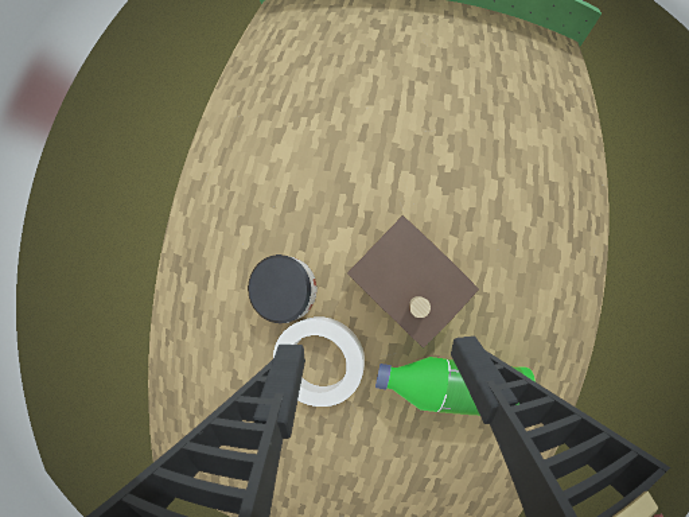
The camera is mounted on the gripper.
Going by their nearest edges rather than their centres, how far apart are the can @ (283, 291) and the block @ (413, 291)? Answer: 5 centimetres
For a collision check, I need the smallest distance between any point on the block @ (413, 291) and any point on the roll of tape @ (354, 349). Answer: 5 centimetres
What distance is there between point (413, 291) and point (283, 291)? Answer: 15 centimetres
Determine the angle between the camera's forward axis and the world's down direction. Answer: 10 deg
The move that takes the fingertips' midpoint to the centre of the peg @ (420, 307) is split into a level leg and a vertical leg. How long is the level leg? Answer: 3 centimetres
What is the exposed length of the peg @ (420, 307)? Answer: 2 centimetres
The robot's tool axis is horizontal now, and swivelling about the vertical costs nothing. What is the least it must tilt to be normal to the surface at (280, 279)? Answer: 90 deg
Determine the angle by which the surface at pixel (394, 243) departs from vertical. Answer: 90 deg
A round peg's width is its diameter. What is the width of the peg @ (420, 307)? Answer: 2 centimetres
